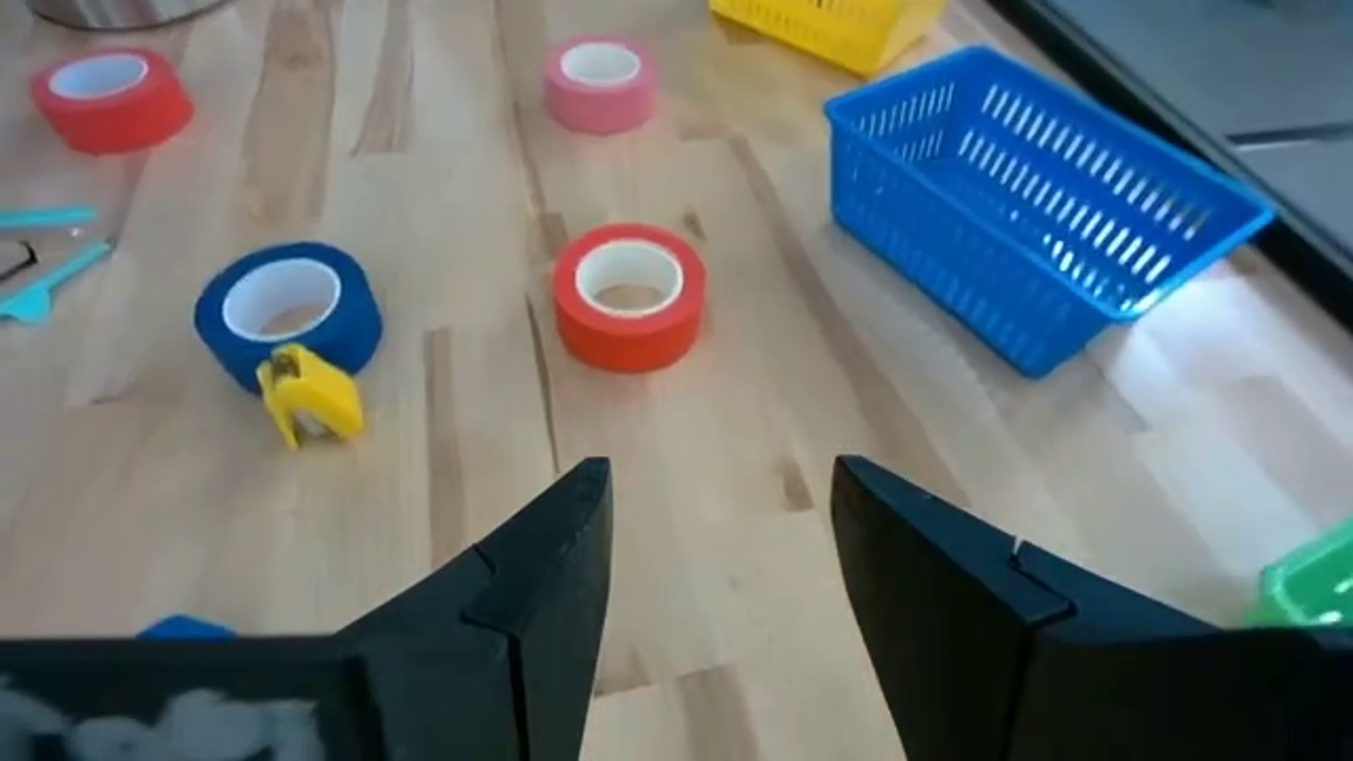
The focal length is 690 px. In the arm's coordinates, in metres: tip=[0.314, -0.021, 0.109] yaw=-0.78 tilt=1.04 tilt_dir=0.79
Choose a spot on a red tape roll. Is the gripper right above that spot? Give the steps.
Red tape roll: pixel (626, 254)
Going straight down, the gripper lands at: (708, 698)
Error right in the image ≈ -0.030 m
Error up in the image ≈ 0.168 m
Image right, in the arm's axes = (cos(yaw), sin(yaw)) = (cos(-0.78), sin(-0.78)) = (0.711, -0.703)
Image up, in the arm's axes = (-sin(yaw), cos(yaw)) = (0.703, 0.711)
Move = error right * image right + error up * image up = -0.030 * (0.711, -0.703) + 0.168 * (0.703, 0.711) = (0.097, 0.141) m
Goal = tip + move = (0.314, -0.021) + (0.097, 0.141) = (0.411, 0.120) m
Distance to move = sqrt(0.097^2 + 0.141^2) = 0.171 m
Lined up (within 0.02 m)? 0.171 >= 0.02, so no
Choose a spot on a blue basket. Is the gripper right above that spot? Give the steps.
Blue basket: pixel (1022, 201)
Going straight down, the gripper lands at: (708, 698)
Error right in the image ≈ 0.165 m
Error up in the image ≈ 0.232 m
Image right, in the arm's axes = (cos(yaw), sin(yaw)) = (cos(-0.78), sin(-0.78)) = (0.711, -0.703)
Image up, in the arm's axes = (-sin(yaw), cos(yaw)) = (0.703, 0.711)
Move = error right * image right + error up * image up = 0.165 * (0.711, -0.703) + 0.232 * (0.703, 0.711) = (0.280, 0.049) m
Goal = tip + move = (0.314, -0.021) + (0.280, 0.049) = (0.594, 0.028) m
Distance to move = sqrt(0.280^2 + 0.049^2) = 0.284 m
Lined up (within 0.02 m)? 0.284 >= 0.02, so no
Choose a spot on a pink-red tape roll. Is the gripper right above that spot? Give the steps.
Pink-red tape roll: pixel (599, 70)
Going straight down, the gripper lands at: (708, 698)
Error right in the image ≈ -0.052 m
Error up in the image ≈ 0.320 m
Image right, in the arm's axes = (cos(yaw), sin(yaw)) = (cos(-0.78), sin(-0.78)) = (0.711, -0.703)
Image up, in the arm's axes = (-sin(yaw), cos(yaw)) = (0.703, 0.711)
Move = error right * image right + error up * image up = -0.052 * (0.711, -0.703) + 0.320 * (0.703, 0.711) = (0.188, 0.264) m
Goal = tip + move = (0.314, -0.021) + (0.188, 0.264) = (0.502, 0.243) m
Distance to move = sqrt(0.188^2 + 0.264^2) = 0.324 m
Lined up (within 0.02 m)? 0.324 >= 0.02, so no
